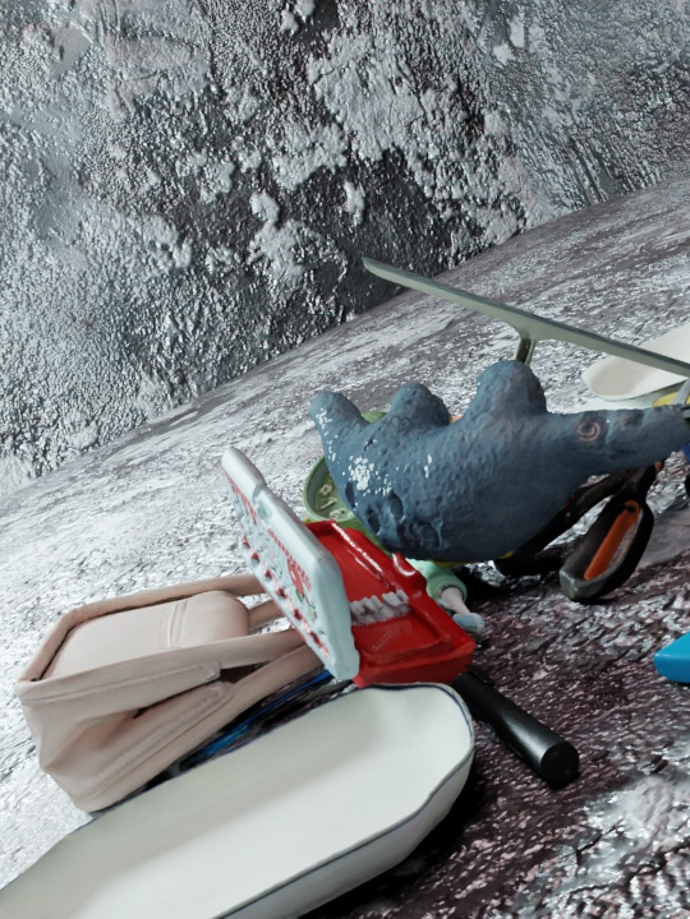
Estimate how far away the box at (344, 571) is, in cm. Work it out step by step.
Edge pixels: (232, 448), (420, 682)
Physical span: about 18.6 cm
Span in pixels = sqrt((420 - 232)^2 + (682 - 448)^2) = 300 px
Focal length: about 1170 px
Depth = focal length * physical span / span in pixels = 1170 * 18.6 / 300 = 72.5 cm
